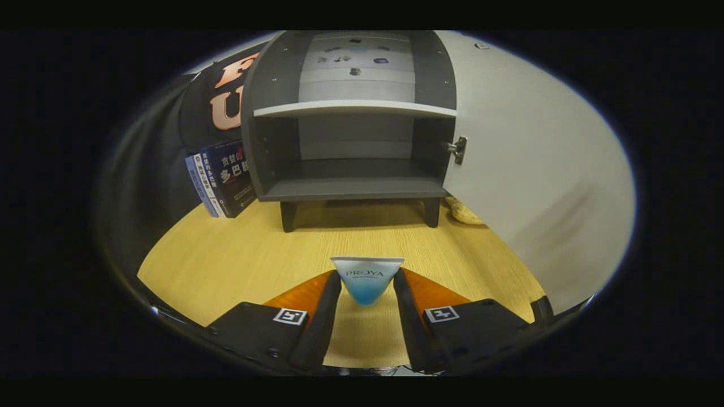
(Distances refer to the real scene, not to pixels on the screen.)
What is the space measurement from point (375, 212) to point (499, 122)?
44.6 cm

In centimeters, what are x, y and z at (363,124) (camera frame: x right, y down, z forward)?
(-1.3, -39.0, 65.7)

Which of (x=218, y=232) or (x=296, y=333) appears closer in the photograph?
(x=296, y=333)

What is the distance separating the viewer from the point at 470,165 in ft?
1.050

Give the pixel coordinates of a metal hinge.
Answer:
[457,149]

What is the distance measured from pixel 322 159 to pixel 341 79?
0.384 metres

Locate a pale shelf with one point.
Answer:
(353,108)

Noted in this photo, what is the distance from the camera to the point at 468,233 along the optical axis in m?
0.474

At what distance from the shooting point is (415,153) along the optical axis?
2.236ft

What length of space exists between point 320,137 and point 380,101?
0.417m

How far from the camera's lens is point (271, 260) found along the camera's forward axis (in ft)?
1.251

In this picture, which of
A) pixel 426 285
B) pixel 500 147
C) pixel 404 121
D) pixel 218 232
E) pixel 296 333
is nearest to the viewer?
pixel 296 333

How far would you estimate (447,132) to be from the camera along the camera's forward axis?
0.407 meters

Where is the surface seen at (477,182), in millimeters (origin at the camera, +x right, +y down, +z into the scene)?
(214, -63, 310)

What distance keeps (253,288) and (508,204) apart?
0.512 meters

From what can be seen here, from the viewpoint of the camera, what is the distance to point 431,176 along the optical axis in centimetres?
54.3

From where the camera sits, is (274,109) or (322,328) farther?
(274,109)

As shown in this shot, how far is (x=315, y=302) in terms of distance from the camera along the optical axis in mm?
96

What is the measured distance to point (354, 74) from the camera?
524mm

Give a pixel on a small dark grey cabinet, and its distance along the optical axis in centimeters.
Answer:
(266, 141), 38.7 centimeters
